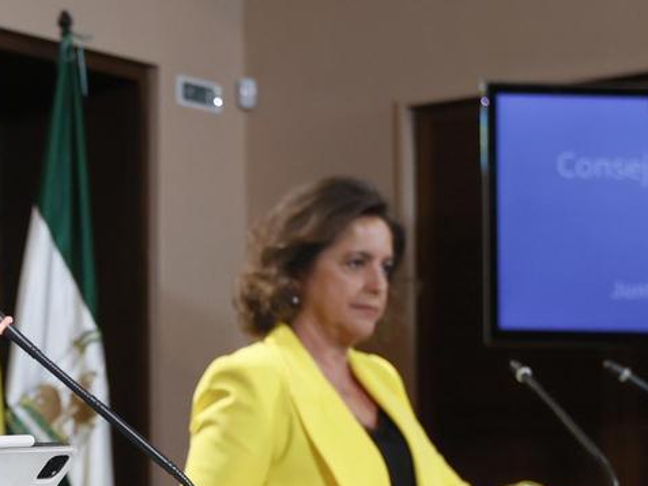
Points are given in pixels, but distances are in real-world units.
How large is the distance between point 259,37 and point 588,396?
6.35ft

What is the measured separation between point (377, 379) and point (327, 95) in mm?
2709

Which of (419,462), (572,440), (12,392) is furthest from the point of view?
(572,440)

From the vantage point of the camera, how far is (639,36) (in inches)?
196

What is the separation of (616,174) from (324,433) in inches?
75.7

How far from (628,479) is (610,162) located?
1115mm

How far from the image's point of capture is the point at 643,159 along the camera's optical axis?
438cm

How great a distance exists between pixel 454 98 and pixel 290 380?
8.87ft

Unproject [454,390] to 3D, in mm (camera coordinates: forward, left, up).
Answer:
(5177, -451, -516)

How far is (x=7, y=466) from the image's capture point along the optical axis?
45.9 inches

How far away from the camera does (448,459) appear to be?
17.1ft

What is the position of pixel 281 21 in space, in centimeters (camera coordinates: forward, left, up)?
(573, 17, 86)

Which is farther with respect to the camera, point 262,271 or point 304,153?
point 304,153

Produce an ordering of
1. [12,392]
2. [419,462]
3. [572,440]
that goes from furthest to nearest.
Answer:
[572,440] > [12,392] > [419,462]

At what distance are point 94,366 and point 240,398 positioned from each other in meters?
1.77

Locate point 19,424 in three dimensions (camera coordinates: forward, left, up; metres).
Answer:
(4.00, 0.85, -0.51)

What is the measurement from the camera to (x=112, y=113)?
17.7ft

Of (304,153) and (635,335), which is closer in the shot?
(635,335)

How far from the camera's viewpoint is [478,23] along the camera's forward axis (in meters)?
5.28

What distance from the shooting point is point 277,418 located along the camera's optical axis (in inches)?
106

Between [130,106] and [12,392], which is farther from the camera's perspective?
[130,106]

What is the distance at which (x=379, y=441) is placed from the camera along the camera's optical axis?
287cm

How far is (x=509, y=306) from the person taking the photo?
4.36 m
